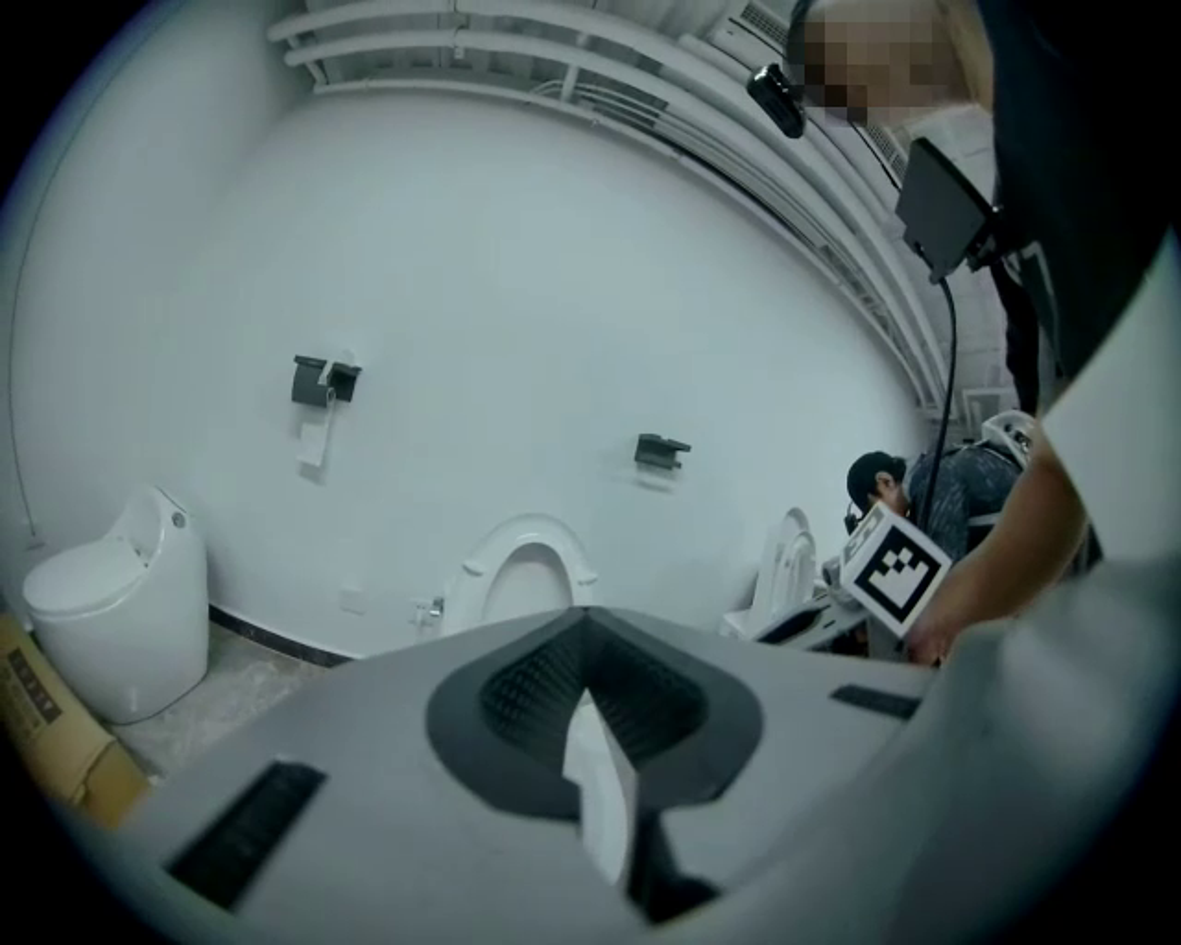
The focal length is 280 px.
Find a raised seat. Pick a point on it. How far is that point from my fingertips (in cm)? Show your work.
Where the fingertips would meet: pixel (608, 600), depth ≈ 11.0 cm
Raised seat: pixel (524, 565), depth ≈ 62.2 cm
Forward = object depth - fingertip depth = 62.2 - 11.0 = 51.2 cm
Right of the fingertips ≈ -15.8 cm
Down from the fingertips ≈ 16.5 cm
Distance = √(forward² + right² + down²) = √(51.2² + (-15.8)² + 16.5²) = 56.1 cm
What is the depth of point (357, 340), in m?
0.68
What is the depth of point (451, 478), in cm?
81.6
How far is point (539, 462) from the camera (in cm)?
89.9
